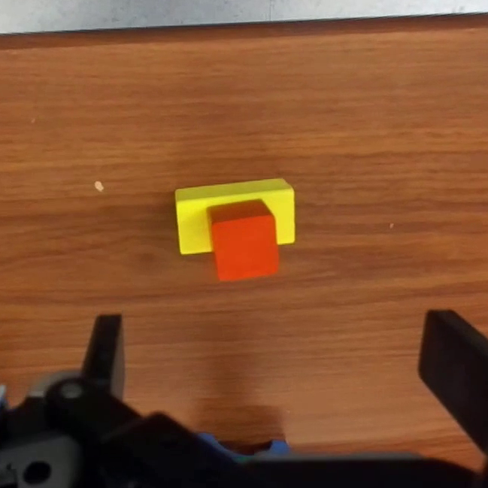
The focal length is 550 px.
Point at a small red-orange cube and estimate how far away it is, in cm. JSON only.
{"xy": [244, 220], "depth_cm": 25.6}
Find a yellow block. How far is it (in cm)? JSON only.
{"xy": [197, 198], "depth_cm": 29.1}
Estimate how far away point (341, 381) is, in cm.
36.2
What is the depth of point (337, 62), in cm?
28.9
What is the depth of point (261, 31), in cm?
28.5
